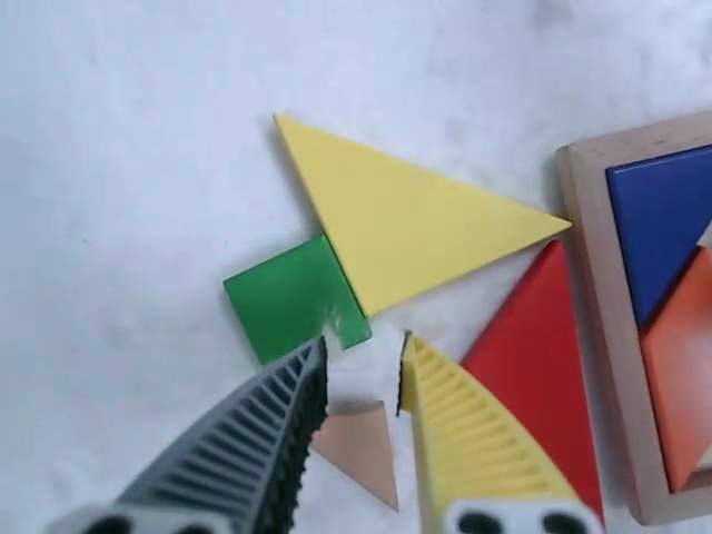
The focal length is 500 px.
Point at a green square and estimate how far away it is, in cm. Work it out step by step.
Position in the image: (295, 298)
Endpoints: (246, 333), (348, 284)
Apparent size = sqrt((348 - 246)^2 + (333 - 284)^2) = 113 px
Actual size: about 3.6 cm
Distance from the camera = focal length * actual size / apparent size = 500 * 3.6 / 113 = 15.9 cm
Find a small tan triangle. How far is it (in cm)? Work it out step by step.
Position in the image: (358, 448)
Endpoints: (329, 461), (393, 454)
Apparent size = sqrt((393 - 329)^2 + (461 - 454)^2) = 64 px
Actual size: about 2.1 cm
Distance from the camera = focal length * actual size / apparent size = 500 * 2.1 / 64 = 16.4 cm
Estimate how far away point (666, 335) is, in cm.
15.6
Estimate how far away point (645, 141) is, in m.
0.156
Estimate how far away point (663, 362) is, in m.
0.157
